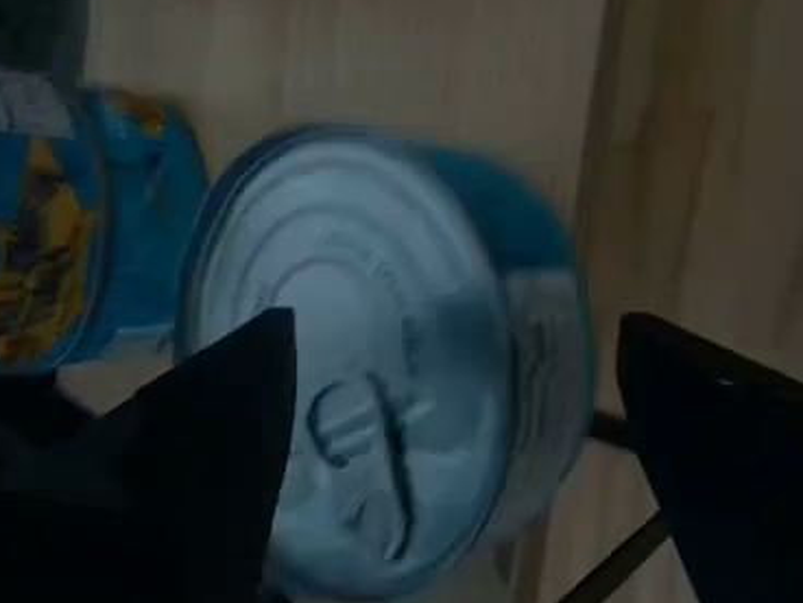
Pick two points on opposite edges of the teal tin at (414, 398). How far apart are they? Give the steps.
Real size ≈ 8.0 cm
Edges: (301, 127), (477, 548)
Size in the image = sqrt((477 - 301)^2 + (548 - 127)^2) = 456 px
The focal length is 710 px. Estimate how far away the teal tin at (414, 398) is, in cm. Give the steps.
Depth = focal length * real size / size in the image = 710 * 8.0 / 456 = 12.5 cm
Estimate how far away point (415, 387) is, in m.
0.12
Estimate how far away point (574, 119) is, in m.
0.13
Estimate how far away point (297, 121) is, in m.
0.18
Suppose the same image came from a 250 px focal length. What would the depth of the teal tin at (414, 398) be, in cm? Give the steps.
Depth = focal length * real size / size in the image = 250 * 8.0 / 456 = 4.4 cm
